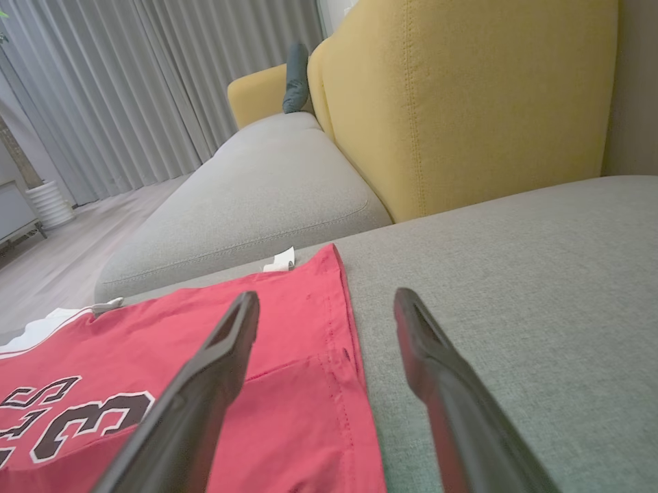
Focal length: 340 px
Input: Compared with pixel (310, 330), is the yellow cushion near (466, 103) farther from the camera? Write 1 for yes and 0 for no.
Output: 1
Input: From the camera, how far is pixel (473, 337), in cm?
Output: 20.2 cm, roughly.
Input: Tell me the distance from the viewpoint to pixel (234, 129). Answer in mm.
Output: The depth is 3564 mm.
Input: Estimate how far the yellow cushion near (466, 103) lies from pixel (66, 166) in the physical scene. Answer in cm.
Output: roughly 431.2 cm
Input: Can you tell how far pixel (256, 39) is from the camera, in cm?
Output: The camera is 326.8 cm from pixel (256, 39).
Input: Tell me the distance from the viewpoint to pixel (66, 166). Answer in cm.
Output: 352.5 cm or so.
